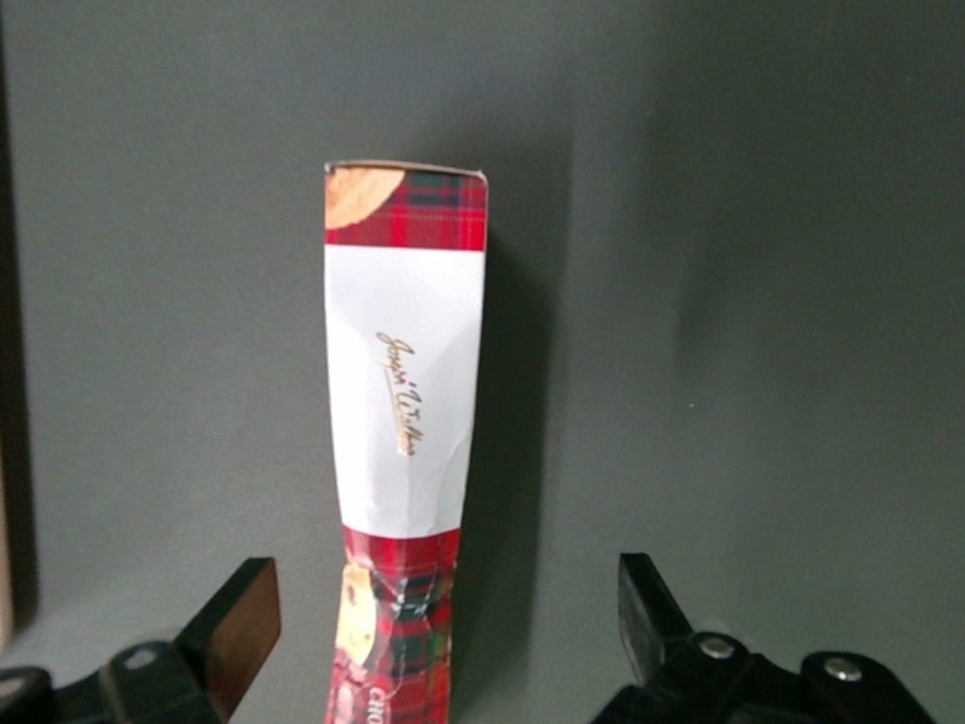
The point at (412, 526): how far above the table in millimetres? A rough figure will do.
84
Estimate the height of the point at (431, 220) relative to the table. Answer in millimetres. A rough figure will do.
78
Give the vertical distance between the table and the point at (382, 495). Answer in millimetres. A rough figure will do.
83
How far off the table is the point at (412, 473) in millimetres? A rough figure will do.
83
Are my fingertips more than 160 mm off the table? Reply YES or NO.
NO.
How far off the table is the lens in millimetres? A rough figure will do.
225
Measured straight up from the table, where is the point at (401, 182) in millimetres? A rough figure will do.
78
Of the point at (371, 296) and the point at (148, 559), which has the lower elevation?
point at (148, 559)
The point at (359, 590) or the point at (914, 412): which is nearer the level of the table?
point at (914, 412)
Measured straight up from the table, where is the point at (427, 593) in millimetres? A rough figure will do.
84
